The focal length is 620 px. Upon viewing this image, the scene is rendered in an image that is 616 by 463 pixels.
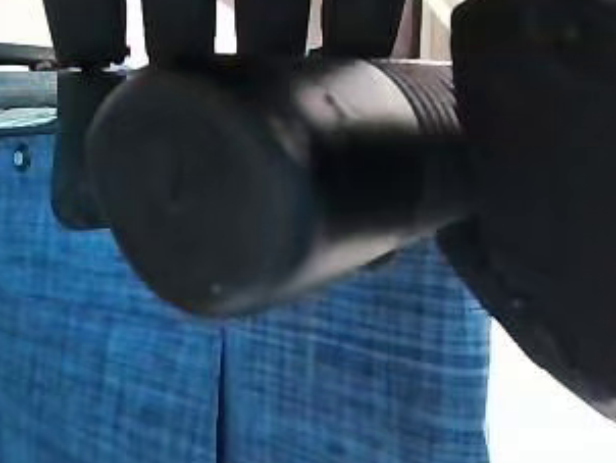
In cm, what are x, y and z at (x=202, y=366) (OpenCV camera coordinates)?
(-3.7, 4.7, 22.0)

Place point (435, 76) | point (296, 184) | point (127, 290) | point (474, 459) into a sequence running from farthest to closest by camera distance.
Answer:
point (127, 290) → point (474, 459) → point (435, 76) → point (296, 184)

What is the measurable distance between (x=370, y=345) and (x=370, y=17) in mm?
94

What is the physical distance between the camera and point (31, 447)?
295 millimetres

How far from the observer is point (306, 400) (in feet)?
0.638

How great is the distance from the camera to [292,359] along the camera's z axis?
0.638 ft

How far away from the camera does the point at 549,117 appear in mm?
74

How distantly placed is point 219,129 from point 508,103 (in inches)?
1.38

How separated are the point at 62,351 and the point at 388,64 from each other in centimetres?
22.2

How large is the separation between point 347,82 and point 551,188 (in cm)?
3.0

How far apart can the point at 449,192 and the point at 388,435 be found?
108mm

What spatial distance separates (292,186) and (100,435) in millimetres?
218

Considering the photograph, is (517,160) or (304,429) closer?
(517,160)

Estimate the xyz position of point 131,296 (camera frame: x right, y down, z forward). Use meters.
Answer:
(-0.068, 0.025, 0.236)

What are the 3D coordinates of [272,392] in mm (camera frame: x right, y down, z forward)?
(-12, 50, 201)

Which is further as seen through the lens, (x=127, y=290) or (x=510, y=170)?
(x=127, y=290)

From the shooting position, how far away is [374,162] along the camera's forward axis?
8.2 cm

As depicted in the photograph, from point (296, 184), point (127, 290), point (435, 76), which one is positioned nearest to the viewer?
point (296, 184)

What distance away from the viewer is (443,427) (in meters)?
0.172

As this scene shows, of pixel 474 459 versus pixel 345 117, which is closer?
pixel 345 117

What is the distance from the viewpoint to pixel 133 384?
0.788ft

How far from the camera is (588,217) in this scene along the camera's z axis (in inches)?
2.97

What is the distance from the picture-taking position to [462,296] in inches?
6.46
